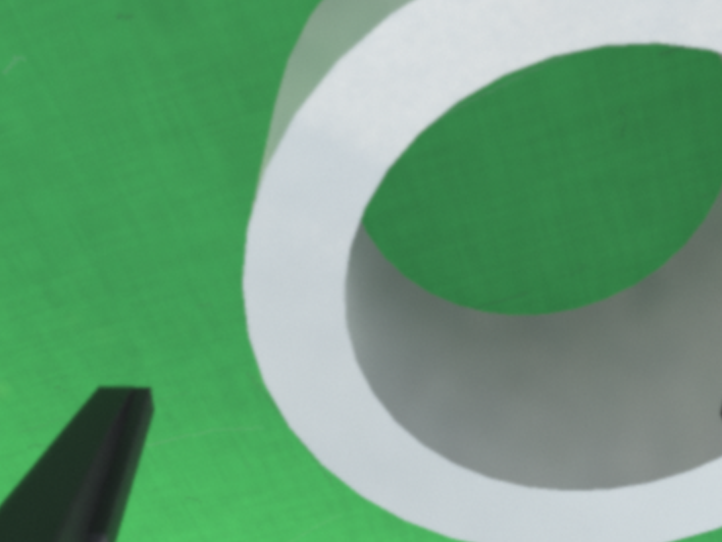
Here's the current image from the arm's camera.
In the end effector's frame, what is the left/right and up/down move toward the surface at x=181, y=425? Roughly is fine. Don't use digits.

Two inches left, three inches down.

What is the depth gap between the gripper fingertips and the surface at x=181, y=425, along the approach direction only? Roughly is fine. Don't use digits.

Two inches.

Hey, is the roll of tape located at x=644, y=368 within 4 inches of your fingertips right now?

Yes.

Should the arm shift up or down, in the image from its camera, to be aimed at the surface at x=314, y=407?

Down.

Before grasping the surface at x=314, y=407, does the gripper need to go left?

Yes.

